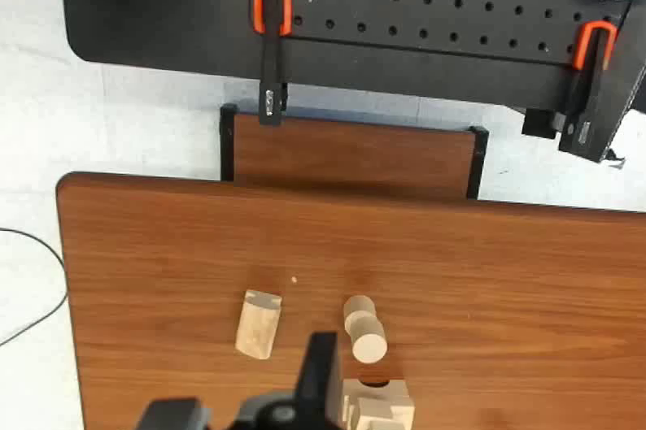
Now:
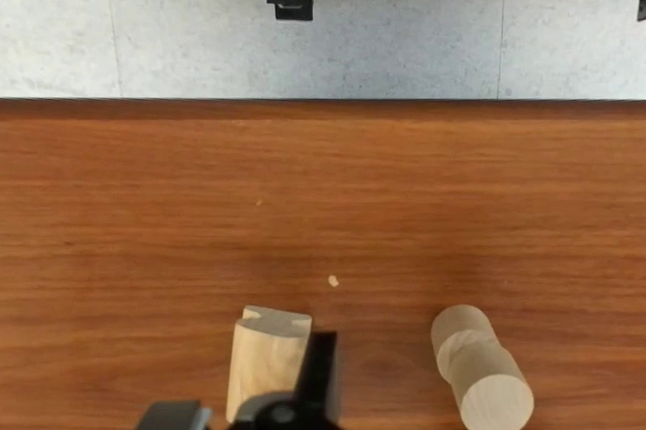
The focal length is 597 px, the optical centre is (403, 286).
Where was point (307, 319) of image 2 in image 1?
[279, 298]
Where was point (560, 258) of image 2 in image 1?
[411, 275]
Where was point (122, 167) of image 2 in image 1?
[187, 217]
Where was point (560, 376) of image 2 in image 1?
[407, 333]
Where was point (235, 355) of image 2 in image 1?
[242, 317]
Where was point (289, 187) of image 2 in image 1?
[274, 232]
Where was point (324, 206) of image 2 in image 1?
[292, 243]
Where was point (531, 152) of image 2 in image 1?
[399, 224]
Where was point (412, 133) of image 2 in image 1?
[339, 211]
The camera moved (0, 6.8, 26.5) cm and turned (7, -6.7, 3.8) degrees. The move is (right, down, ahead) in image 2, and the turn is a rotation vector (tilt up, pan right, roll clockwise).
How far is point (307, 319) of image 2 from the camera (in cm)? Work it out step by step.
Match in image 1: (279, 298)
Lens distortion: small
Without the rotation = (279, 298) rotated by (-7, 6.7, -3.8) degrees = (353, 377)
Disparity in y = 377 - 319 = 58 px
Pixels from centre = 377 - 286 = 91 px
Depth = (focal length * move down - pixels from centre * move ahead) / disparity = (597 * 6.8 - 91 * 26.5) / 58 = (4059.6 - 2411.5) / 58 = 1648.1 / 58 = 28.4 cm
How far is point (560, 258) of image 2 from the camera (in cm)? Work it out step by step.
Match in image 1: (411, 275)
Lens distortion: small
Without the rotation = (411, 275) rotated by (-7, 6.7, -3.8) degrees = (483, 346)
Disparity in y = 346 - 258 = 88 px
Pixels from centre = 346 - 286 = 60 px
Depth = (focal length * move down - pixels from centre * move ahead) / disparity = (597 * 6.8 - 60 * 26.5) / 88 = (4059.6 - 1590) / 88 = 2469.6 / 88 = 28.1 cm
